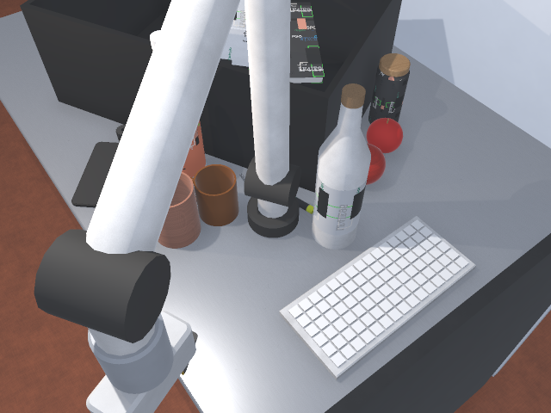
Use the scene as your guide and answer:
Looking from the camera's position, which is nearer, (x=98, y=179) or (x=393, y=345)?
(x=393, y=345)

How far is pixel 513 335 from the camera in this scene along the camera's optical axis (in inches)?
45.81

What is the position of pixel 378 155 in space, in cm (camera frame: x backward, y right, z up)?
(-93.1, 18.1, 9.0)

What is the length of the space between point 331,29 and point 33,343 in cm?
137.8

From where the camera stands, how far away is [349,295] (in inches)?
31.86

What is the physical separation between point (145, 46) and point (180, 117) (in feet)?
1.773

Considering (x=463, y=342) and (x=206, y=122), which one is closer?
(x=463, y=342)

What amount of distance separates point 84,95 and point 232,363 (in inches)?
24.90

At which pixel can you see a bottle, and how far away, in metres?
[342,175], 0.742 metres

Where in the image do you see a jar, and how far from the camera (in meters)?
[389, 87], 0.979 meters

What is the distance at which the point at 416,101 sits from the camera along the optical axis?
1.125 meters

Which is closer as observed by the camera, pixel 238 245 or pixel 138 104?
pixel 138 104

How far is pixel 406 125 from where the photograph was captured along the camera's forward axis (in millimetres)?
1077

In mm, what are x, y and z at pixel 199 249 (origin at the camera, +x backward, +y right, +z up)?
(-884, -128, -71)

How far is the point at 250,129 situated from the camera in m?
0.918

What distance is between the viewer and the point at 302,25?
96.1 cm

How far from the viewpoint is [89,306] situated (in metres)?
0.370

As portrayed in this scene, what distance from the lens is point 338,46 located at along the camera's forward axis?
118.2 centimetres

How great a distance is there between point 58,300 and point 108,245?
52 millimetres
